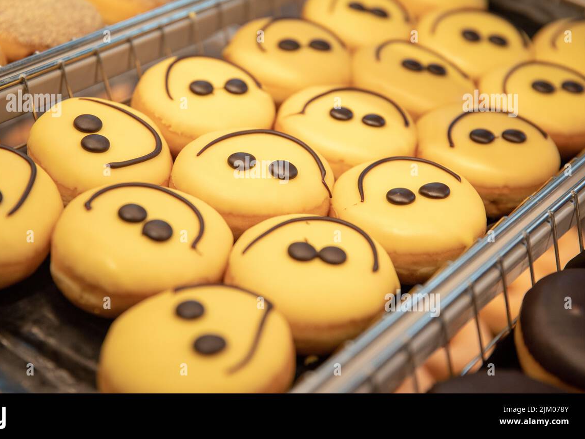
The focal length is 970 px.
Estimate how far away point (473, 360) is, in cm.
52.8
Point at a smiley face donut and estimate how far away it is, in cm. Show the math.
Location: (199, 344)
Edges: (101, 350), (290, 339)
Span in the image = √((290 − 101)² + (350 − 339)²) = 189 px
Real span ≈ 8.7 cm
Distance = focal length × real span / span in the image = 970 × 8.7 / 189 = 44.7 cm
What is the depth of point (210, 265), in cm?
50.6
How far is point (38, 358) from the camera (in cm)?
50.2
